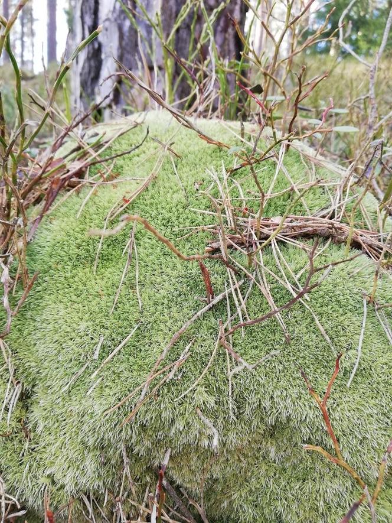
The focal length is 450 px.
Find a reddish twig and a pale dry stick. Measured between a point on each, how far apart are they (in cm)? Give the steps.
Reddish twig: at (206, 282), depth: about 35.3 cm
Pale dry stick: at (156, 234), depth: about 25.6 cm
Difference across the image: about 4.4 cm
Depth difference = 35.3 - 25.6 = 9.7 cm
Straight-line distance = sqrt(difference across the image^2 + depth difference^2) = sqrt(4.4^2 + 9.7^2) = 10.7 cm
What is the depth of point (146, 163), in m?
0.450
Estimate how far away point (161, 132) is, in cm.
47.7
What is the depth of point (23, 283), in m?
0.379
